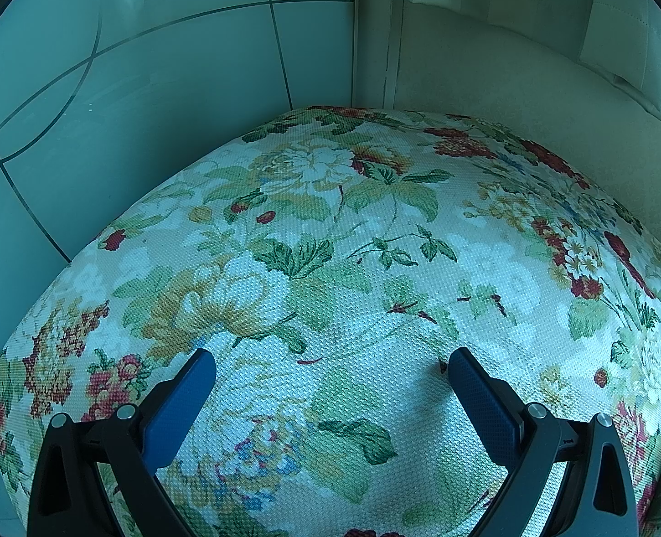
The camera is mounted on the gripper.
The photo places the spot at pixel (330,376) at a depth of 10.8 cm.
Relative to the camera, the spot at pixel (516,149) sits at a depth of 27.1 cm.
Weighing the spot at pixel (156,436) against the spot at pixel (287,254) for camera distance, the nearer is the spot at pixel (156,436).
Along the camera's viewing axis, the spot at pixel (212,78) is 23.8 cm out.
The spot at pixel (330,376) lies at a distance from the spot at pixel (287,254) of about 6.7 cm.
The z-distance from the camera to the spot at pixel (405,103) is 44.9 cm.
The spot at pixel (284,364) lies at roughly 11.1 cm from the camera.
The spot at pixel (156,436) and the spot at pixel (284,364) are 6.1 cm apart.
